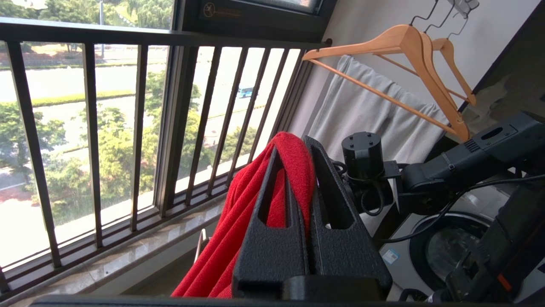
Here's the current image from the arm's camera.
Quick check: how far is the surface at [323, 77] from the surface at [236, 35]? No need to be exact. 637 mm
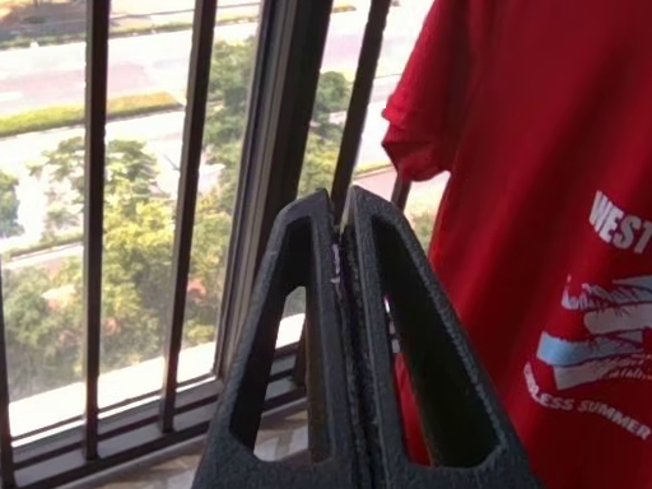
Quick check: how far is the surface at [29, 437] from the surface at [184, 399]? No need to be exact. 249 mm
